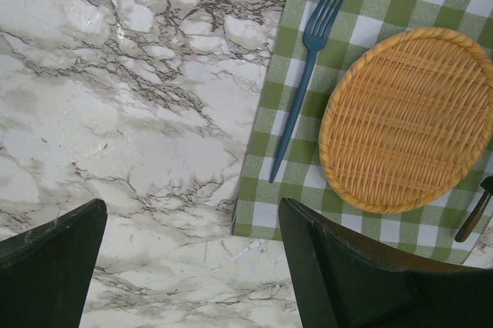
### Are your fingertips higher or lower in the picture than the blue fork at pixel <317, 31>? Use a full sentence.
The fingertips are lower in the picture.

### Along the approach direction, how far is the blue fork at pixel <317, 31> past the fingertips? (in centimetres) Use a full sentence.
Moving straight along its axis, the tool tip reaches the level of the blue fork at pixel <317, 31> after 17.8cm.

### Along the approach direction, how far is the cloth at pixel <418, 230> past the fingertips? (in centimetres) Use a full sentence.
Moving straight along its axis, the tool tip reaches the level of the cloth at pixel <418, 230> after 7.8cm.

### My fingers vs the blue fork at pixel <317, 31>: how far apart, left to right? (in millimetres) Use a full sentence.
The lateral shift required before the jaws line up with the blue fork at pixel <317, 31> is 105mm right.

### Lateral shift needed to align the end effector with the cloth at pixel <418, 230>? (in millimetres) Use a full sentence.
Seen from the wrist camera, the cloth at pixel <418, 230> is offset from the fingertips by 250mm right.

